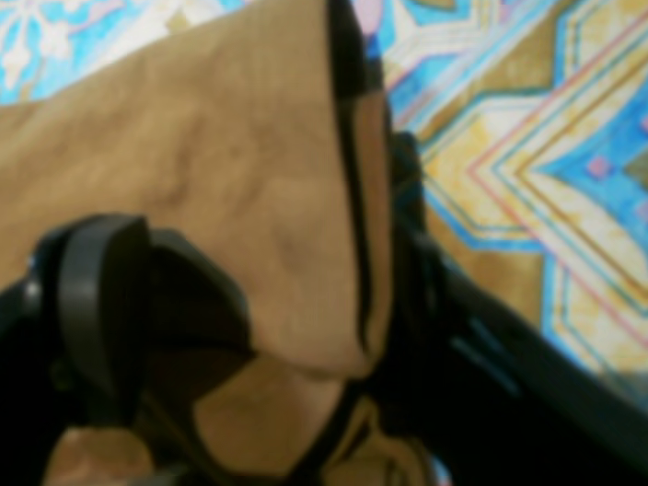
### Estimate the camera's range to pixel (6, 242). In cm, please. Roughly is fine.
12

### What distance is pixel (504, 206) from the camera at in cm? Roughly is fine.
12

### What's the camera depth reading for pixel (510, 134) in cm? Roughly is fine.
12

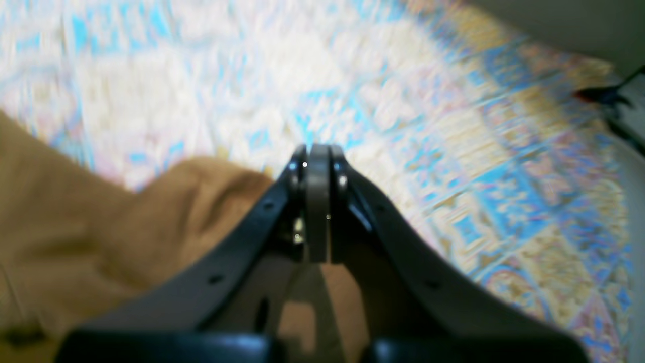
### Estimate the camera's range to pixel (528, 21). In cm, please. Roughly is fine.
53

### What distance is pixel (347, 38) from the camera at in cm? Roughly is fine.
36

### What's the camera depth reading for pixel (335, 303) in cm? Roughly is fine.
23

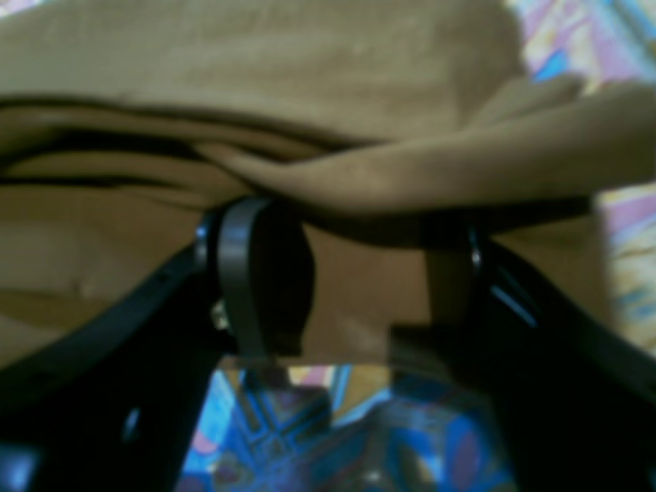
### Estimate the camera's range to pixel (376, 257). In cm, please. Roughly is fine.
11

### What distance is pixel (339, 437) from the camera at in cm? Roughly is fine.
12

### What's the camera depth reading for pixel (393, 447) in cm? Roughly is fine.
12

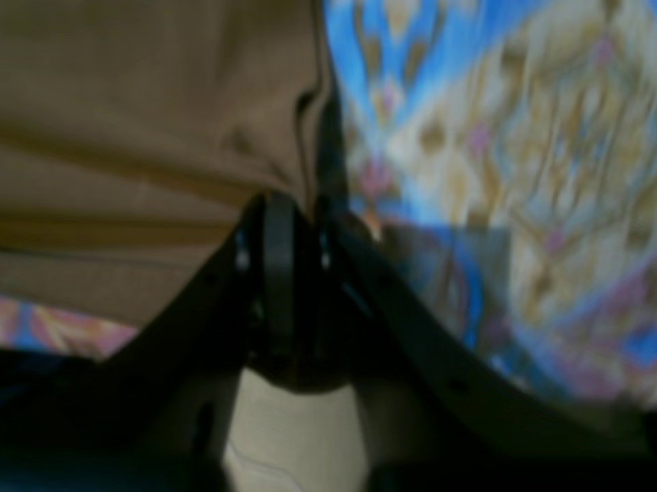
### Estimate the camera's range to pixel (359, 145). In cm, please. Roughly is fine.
12

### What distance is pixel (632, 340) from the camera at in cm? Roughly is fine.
14

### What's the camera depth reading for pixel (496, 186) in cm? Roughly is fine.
13

